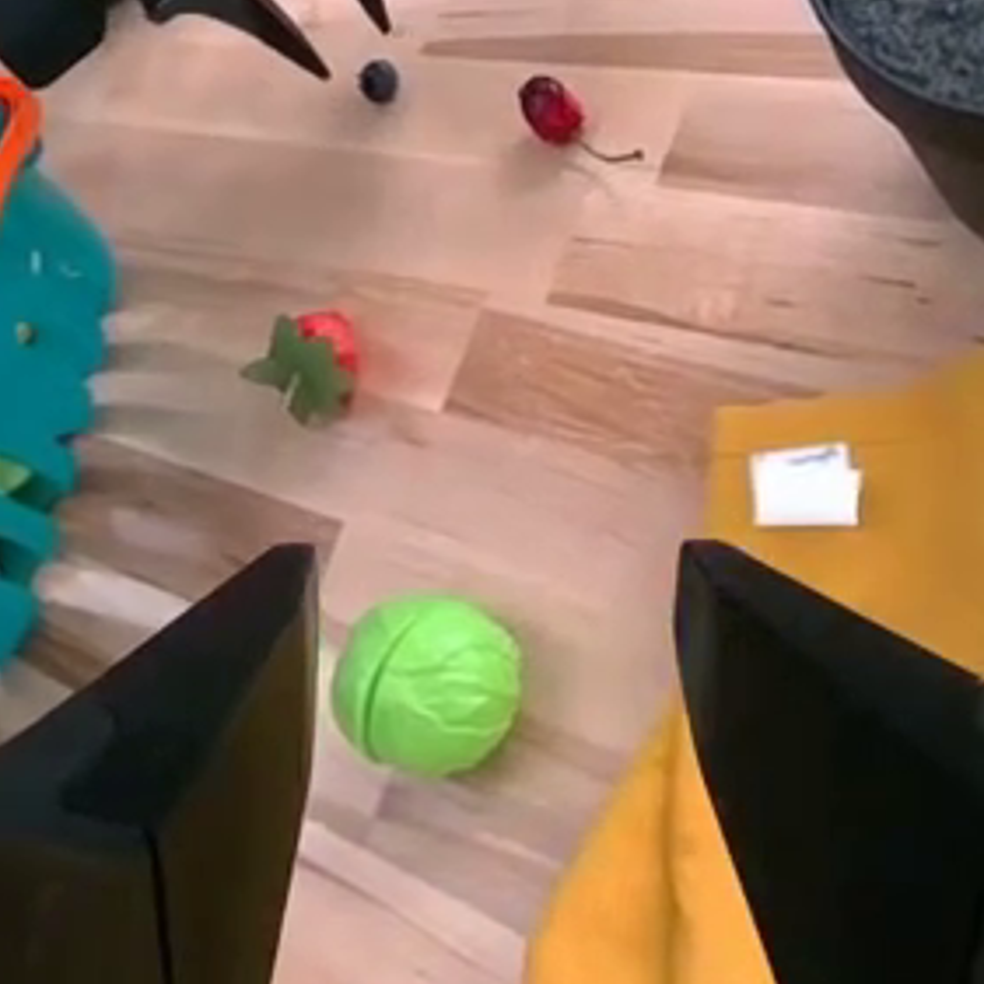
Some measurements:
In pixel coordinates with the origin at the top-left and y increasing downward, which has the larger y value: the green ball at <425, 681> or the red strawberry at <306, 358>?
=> the green ball
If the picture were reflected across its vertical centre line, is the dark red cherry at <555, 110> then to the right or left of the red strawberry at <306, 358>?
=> left
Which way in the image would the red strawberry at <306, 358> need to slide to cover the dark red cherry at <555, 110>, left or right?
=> right
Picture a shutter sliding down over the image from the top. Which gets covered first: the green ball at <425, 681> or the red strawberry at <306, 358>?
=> the red strawberry
